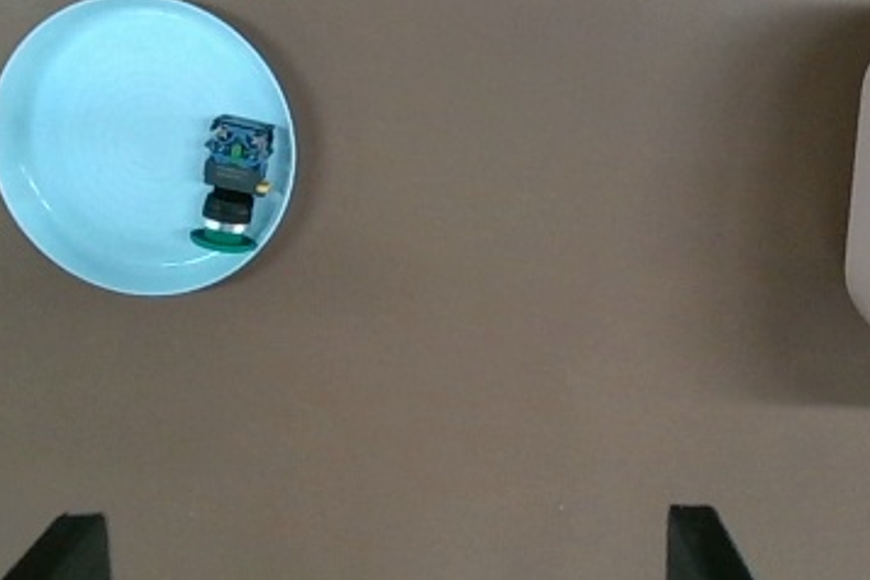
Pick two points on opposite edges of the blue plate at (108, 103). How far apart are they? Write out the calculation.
Physical span ≈ 18.4 cm
Edges: (38, 248), (245, 41)
Span in pixels = √((245 - 38)² + (248 - 41)²) = 293 px
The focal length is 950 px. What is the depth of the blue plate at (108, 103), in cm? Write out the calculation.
Distance = focal length × physical span / span in pixels = 950 × 18.4 / 293 = 59.7 cm
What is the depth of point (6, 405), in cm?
62.2
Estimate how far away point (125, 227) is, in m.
0.59
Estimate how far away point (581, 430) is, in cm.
61.9
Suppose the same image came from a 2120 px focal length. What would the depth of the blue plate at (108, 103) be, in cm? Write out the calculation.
Distance = focal length × physical span / span in pixels = 2120 × 18.4 / 293 = 133.1 cm
